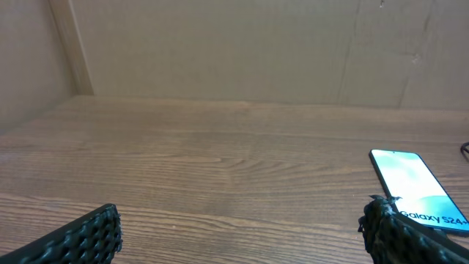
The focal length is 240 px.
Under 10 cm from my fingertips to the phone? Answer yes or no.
no

